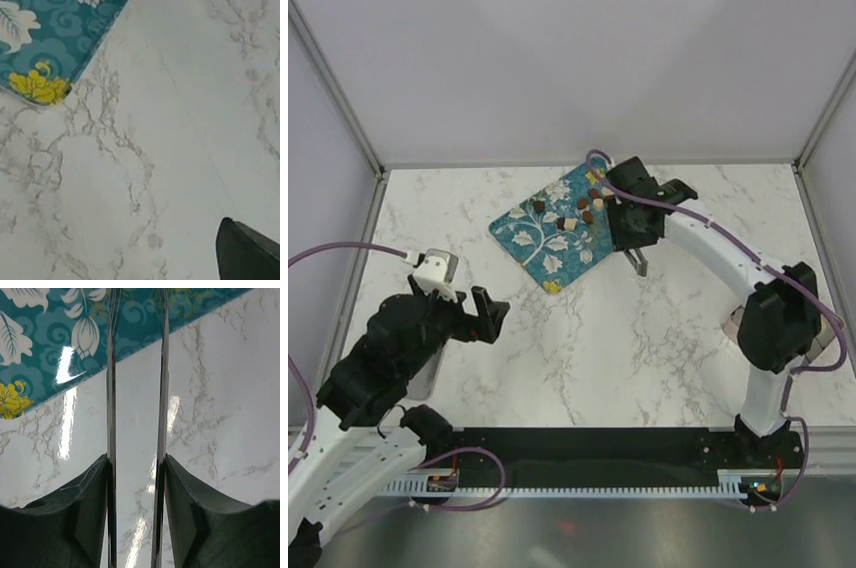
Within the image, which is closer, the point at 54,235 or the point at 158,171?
the point at 54,235

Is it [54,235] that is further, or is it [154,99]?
[154,99]

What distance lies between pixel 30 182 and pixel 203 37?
222mm

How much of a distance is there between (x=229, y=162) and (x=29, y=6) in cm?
22.0

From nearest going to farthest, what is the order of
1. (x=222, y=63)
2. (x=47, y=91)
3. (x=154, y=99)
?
(x=47, y=91) → (x=154, y=99) → (x=222, y=63)

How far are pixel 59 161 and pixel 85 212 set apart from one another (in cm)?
4.6

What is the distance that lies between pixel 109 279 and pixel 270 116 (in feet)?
0.716

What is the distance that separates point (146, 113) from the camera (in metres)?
0.463

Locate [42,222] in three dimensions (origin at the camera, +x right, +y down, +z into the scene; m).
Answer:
(-0.074, 0.062, 0.394)

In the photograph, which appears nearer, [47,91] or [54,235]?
[54,235]

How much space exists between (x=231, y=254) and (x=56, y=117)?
313mm

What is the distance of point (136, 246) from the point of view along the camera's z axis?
0.413 m

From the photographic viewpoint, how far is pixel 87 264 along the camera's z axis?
394 mm

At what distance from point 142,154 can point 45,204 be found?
0.094 m

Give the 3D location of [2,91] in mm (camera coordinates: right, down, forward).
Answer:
(-113, -39, 425)

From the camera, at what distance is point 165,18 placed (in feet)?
1.675

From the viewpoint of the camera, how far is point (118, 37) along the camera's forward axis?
0.485m

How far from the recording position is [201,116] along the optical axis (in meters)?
0.481

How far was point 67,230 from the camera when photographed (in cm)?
39.9

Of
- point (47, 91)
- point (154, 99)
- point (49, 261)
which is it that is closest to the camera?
point (49, 261)

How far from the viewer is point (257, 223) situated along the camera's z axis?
457 millimetres

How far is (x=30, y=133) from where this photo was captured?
0.419m

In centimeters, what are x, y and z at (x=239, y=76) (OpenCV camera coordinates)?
(9.0, -5.8, 51.2)
